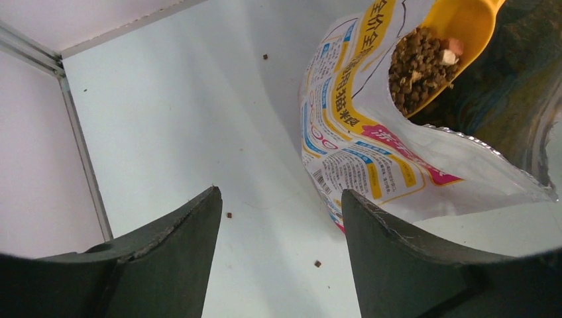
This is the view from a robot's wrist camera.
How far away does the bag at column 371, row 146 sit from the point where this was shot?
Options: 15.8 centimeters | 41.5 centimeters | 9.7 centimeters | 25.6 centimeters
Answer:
25.6 centimeters
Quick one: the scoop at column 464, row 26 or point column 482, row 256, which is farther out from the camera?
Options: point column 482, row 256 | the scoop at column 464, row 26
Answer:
the scoop at column 464, row 26
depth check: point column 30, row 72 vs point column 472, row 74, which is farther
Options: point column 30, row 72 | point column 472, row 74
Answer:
point column 30, row 72
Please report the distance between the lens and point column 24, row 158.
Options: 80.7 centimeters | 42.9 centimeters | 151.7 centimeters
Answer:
42.9 centimeters
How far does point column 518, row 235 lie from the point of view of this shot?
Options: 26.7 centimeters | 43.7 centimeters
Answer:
43.7 centimeters
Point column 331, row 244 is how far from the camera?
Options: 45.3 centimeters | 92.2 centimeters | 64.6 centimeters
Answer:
45.3 centimeters
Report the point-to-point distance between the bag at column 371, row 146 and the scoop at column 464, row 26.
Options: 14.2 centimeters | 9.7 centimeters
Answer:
14.2 centimeters
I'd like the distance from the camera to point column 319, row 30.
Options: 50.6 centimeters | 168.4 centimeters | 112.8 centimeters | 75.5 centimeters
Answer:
50.6 centimeters
